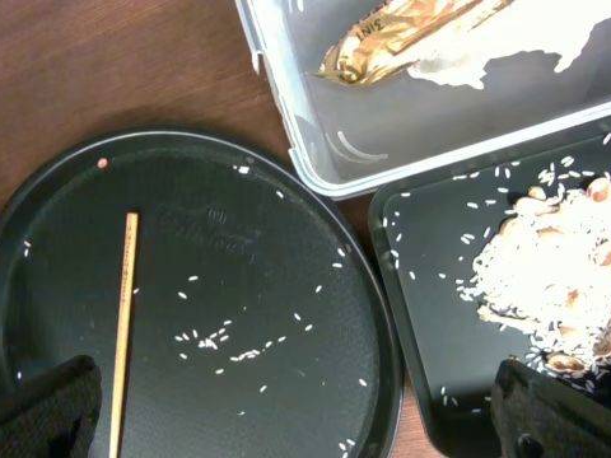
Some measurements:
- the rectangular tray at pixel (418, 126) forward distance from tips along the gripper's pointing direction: 22 cm
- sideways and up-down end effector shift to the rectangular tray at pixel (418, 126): 8 cm right, 2 cm up
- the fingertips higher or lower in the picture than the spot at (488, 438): higher
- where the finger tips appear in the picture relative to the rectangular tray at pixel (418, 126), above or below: below
